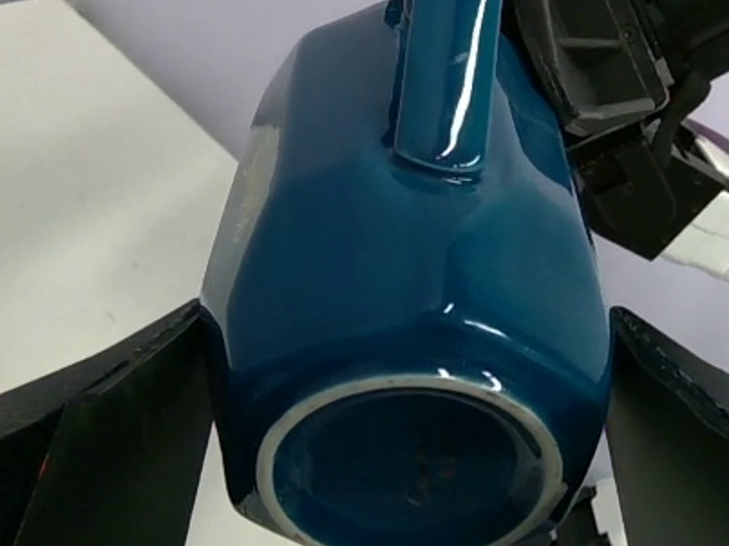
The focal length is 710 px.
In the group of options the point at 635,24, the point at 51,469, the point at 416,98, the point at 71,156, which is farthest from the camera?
the point at 71,156

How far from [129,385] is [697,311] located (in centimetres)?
81.4

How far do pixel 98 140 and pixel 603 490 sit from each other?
0.57 meters

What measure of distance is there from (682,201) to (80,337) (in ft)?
1.44

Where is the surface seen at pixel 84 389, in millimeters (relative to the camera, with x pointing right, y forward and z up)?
(-37, 100, -16)

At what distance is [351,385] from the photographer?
101mm

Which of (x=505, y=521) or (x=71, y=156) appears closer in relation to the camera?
(x=505, y=521)

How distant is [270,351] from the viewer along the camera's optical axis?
103mm

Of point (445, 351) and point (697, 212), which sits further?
point (697, 212)

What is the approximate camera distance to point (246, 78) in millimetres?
824

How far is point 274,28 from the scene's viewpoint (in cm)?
78.6

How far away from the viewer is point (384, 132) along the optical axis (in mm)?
122

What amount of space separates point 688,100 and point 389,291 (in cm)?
26.4

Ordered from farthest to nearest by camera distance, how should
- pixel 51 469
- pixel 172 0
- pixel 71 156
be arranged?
pixel 172 0, pixel 71 156, pixel 51 469

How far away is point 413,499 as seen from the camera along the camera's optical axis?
122mm

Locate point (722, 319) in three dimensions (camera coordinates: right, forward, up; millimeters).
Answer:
(419, 793, -55)

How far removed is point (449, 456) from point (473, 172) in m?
0.05

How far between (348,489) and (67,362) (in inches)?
18.49

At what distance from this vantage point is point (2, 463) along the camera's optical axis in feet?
0.26

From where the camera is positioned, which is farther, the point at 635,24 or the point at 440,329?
the point at 635,24

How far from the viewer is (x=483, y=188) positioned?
0.12 m

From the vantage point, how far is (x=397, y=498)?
12.2cm

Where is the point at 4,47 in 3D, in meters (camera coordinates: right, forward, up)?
(-0.335, 0.685, 0.211)
